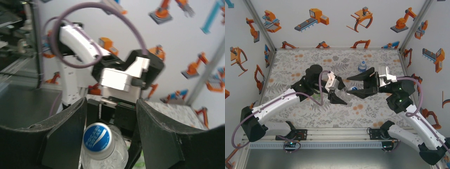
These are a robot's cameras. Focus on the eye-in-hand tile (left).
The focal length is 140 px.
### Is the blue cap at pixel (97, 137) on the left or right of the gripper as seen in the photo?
Left.

